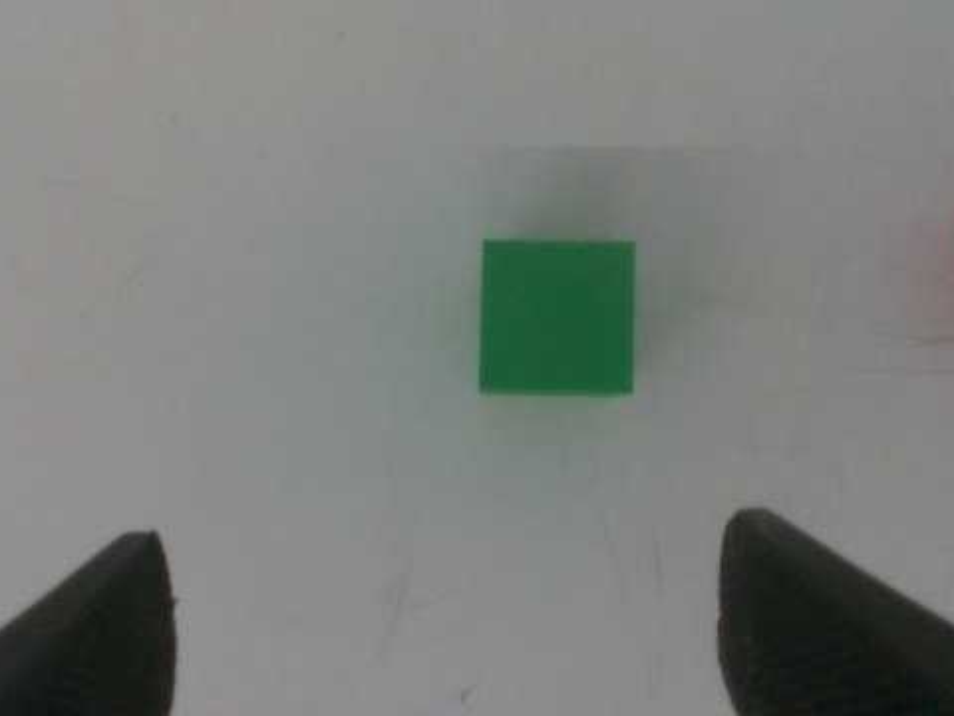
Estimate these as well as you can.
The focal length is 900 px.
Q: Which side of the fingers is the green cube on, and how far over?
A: 0.037 meters to the right
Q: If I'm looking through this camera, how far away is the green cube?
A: 0.284 meters
